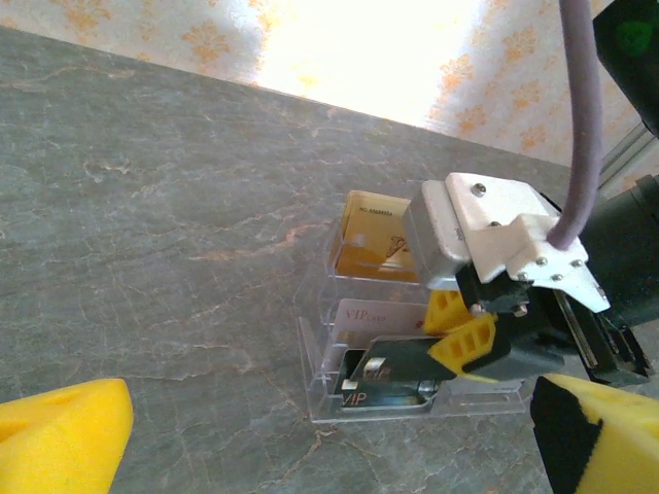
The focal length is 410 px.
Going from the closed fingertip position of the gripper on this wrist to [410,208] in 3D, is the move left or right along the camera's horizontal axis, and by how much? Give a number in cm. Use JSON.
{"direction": "right", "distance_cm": 3.7}

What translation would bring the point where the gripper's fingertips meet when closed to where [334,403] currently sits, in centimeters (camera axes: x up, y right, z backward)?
(-7.0, 0.5, -17.9)

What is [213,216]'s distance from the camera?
0.369 m

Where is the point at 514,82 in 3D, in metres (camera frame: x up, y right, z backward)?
(0.263, 0.302, -0.638)

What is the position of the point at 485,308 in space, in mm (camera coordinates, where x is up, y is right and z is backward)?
(-25, 66, -164)

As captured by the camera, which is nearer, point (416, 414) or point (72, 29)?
point (416, 414)

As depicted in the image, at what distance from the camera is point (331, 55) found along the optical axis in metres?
0.557

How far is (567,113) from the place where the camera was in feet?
2.302

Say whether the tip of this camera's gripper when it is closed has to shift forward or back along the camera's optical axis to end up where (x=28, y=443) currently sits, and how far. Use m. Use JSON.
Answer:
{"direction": "back", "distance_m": 0.027}

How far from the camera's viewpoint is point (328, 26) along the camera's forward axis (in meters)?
0.528

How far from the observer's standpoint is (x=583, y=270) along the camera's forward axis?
0.165 m

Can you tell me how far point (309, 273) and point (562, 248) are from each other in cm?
24.3

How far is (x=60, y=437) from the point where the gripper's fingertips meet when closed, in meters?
0.053

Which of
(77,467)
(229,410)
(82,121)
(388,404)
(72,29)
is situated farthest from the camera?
(72,29)

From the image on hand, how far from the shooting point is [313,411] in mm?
278

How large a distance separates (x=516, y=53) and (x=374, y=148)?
0.271 m

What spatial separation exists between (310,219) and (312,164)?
0.324 ft

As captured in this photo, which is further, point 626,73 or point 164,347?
point 164,347

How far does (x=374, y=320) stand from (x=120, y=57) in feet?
1.493

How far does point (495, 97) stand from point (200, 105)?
465 mm

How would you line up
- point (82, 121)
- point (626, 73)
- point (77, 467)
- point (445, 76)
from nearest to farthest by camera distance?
1. point (77, 467)
2. point (626, 73)
3. point (82, 121)
4. point (445, 76)

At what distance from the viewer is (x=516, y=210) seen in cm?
17.1

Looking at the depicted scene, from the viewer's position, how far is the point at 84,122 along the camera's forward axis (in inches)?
15.36

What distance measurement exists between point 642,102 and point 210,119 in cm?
41.3

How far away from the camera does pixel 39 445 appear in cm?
6.8

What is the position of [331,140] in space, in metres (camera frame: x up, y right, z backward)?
(0.142, 0.009, -0.534)

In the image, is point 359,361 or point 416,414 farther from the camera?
point 416,414
